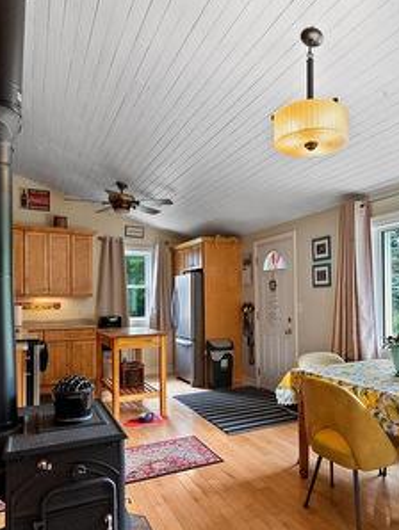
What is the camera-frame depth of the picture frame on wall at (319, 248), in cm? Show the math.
Edges: (321, 236), (321, 261)
Physical size across the line of sight ≈ 28.8 cm
Size in pixels = 261 − 236 = 25 px
Focal length ≈ 410 px
Distance = focal length × physical size / size in pixels = 410 × 28.8 / 25 = 472.3 cm
